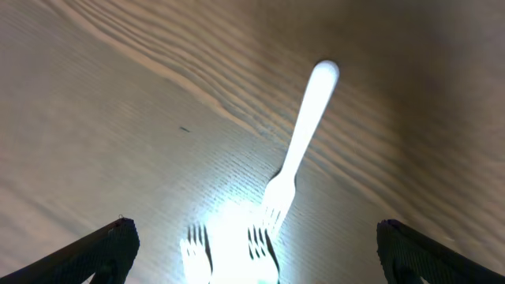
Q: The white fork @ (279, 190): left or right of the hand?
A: right
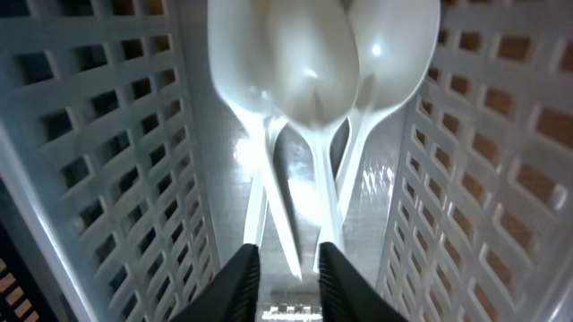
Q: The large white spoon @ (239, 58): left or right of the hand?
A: left
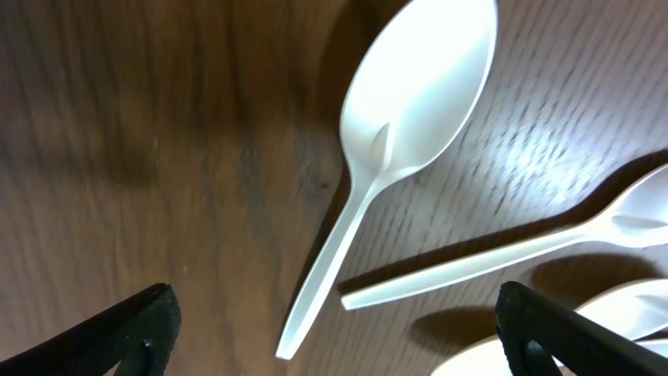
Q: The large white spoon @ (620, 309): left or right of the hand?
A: right
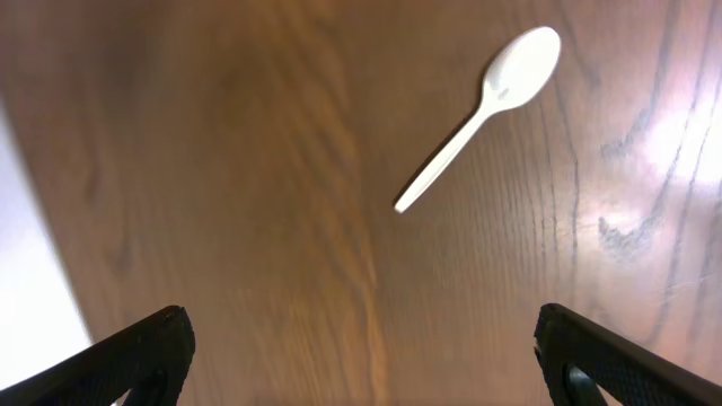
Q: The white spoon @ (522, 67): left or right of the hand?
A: right
